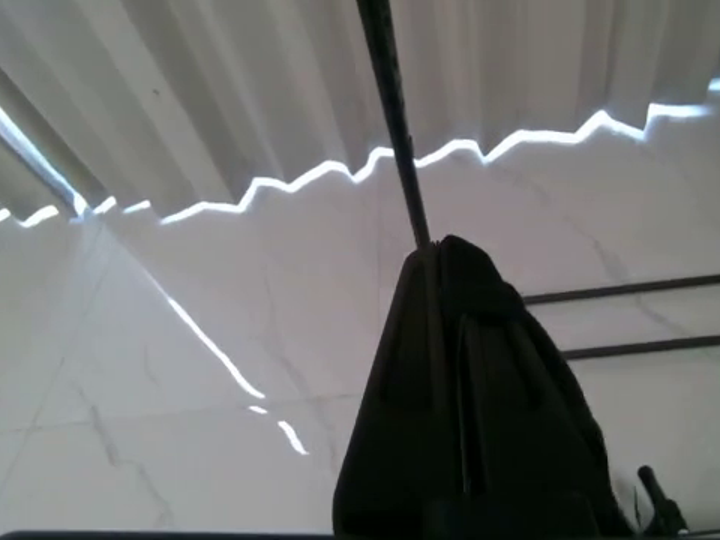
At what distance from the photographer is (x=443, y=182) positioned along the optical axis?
4.400 feet

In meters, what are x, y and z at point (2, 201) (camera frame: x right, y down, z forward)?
(-1.042, -0.200, 1.527)

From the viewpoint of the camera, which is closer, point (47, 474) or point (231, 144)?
point (47, 474)

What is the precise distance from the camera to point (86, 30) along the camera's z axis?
1.134 metres

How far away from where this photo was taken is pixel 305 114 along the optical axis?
133.1 centimetres

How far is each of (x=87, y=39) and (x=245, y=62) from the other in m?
0.337

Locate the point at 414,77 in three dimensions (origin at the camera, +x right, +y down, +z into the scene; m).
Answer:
(0.138, -0.474, 1.206)

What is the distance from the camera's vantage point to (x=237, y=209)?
143.0 cm

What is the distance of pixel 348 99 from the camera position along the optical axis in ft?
4.209

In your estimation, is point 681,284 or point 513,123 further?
point 513,123

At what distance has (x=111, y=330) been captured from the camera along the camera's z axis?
1249 millimetres

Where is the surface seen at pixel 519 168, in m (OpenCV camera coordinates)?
(0.439, -0.275, 1.313)

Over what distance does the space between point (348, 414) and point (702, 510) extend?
62.3 cm

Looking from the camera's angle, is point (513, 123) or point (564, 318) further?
point (513, 123)

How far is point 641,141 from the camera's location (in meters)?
1.278

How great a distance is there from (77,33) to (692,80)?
1496 millimetres

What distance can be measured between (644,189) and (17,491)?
1.537 metres

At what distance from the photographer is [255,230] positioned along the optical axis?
4.484ft

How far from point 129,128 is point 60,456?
79.9 cm

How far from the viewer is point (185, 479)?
0.970 metres

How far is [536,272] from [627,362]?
0.917ft
